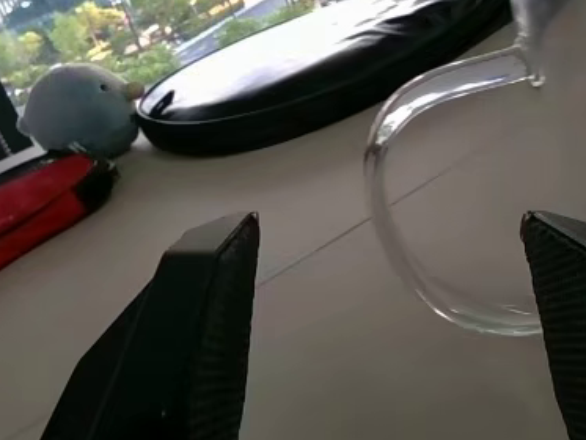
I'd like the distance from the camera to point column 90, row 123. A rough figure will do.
~417 mm

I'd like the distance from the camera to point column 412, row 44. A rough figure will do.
~359 mm

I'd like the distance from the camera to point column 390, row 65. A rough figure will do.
~352 mm

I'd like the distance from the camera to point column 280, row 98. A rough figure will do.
~354 mm

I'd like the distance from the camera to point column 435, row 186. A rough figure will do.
~223 mm

